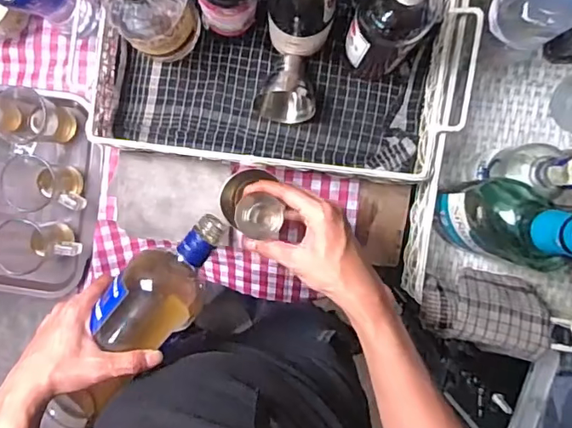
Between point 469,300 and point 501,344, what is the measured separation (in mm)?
54

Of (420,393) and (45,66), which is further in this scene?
(45,66)

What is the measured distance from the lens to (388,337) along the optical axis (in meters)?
0.478

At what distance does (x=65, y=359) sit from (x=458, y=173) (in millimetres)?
516

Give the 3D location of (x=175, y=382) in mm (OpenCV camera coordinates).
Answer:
(-107, 158, 470)

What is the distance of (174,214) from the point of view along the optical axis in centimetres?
66.5

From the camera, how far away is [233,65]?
2.178 ft

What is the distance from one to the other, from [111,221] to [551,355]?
0.694 m

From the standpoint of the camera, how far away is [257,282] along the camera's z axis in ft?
2.455

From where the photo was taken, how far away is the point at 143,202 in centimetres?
66.9

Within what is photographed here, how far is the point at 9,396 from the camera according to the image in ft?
1.425

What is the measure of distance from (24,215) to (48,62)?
230 mm

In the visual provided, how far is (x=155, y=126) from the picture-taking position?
66.5 centimetres

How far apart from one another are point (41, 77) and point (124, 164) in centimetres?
20.3

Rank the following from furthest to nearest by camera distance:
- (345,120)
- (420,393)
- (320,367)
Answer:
(345,120) > (320,367) > (420,393)

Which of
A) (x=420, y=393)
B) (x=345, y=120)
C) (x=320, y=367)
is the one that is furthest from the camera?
(x=345, y=120)

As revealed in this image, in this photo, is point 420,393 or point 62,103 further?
point 62,103

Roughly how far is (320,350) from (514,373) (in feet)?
1.312

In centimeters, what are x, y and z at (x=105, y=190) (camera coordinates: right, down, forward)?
(-25.4, -3.3, 67.7)

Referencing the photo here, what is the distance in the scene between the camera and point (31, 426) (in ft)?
1.440

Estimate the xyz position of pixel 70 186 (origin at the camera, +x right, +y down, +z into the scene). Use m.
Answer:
(-0.305, -0.038, 0.673)

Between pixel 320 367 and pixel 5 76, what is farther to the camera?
pixel 5 76

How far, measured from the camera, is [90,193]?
0.704 m
